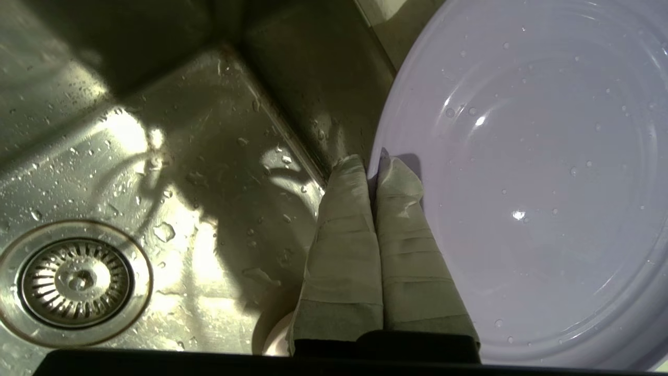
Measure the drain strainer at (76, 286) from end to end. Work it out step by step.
Real size ≈ 8.2 cm
Edges: (76, 239), (76, 327)
Size in pixels = 327 - 239 = 88 px
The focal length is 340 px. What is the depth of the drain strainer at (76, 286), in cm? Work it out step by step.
Depth = focal length × real size / size in pixels = 340 × 8.2 / 88 = 31.7 cm
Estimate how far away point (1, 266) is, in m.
0.28
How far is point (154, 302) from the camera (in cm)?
32.1
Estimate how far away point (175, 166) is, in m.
0.31
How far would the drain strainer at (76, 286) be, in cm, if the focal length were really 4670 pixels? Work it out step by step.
Depth = focal length × real size / size in pixels = 4670 × 8.2 / 88 = 435.2 cm
